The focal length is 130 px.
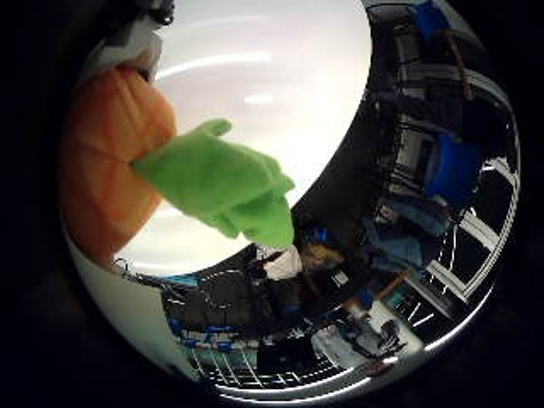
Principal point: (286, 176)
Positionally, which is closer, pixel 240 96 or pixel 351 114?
pixel 240 96

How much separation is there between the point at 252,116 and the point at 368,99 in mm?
1489

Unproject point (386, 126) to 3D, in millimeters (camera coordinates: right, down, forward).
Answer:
(1295, -611, 1311)

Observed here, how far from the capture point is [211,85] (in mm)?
99

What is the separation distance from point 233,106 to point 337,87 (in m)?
0.138

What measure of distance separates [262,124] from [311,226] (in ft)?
3.721

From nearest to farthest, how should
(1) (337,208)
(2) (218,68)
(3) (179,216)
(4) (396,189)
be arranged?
(2) (218,68) < (3) (179,216) < (1) (337,208) < (4) (396,189)

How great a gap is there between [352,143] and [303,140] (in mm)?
1224

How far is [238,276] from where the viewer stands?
123.2 cm

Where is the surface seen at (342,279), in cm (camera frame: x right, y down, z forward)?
(97.6, 185.8, 168.6)

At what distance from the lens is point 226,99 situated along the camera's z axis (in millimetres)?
110

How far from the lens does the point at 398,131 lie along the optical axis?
1.140m

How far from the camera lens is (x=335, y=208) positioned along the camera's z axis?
54.18 inches

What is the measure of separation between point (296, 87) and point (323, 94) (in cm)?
3.9

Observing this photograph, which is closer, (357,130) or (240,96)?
(240,96)

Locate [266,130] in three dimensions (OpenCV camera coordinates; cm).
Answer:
(-2.3, -4.8, 13.5)

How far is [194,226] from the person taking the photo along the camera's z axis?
0.140 meters

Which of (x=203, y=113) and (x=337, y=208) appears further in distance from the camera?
(x=337, y=208)

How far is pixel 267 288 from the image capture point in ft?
3.259

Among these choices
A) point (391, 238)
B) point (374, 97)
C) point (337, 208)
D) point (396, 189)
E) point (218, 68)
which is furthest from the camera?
point (396, 189)

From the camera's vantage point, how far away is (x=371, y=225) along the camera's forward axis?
85.7 cm

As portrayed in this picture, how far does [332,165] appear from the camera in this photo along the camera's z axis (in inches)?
45.05

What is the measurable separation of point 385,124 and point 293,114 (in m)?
1.786
